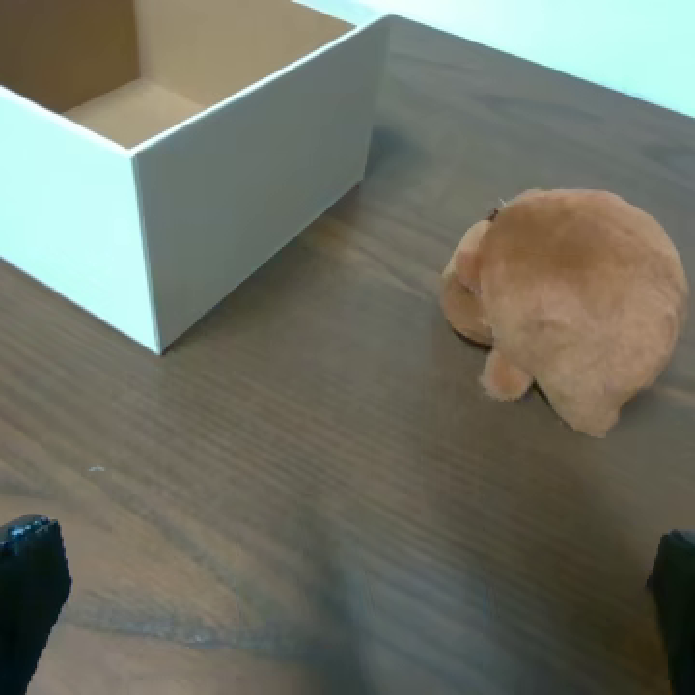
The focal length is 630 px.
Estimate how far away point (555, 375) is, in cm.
26.5
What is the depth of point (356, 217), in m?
0.366
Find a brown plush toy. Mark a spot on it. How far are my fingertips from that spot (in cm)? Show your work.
Where the fingertips would meet: at (352, 575), depth ≈ 9.5 cm
Brown plush toy: at (566, 290), depth ≈ 24.7 cm
Forward = object depth − fingertip depth = 24.7 − 9.5 = 15.2 cm
Right of the fingertips ≈ 8.4 cm
Down from the fingertips ≈ -5.6 cm
Distance = √(forward² + right² + down²) = √(15.2² + 8.4² + (-5.6)²) = 18.2 cm
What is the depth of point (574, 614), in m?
0.227
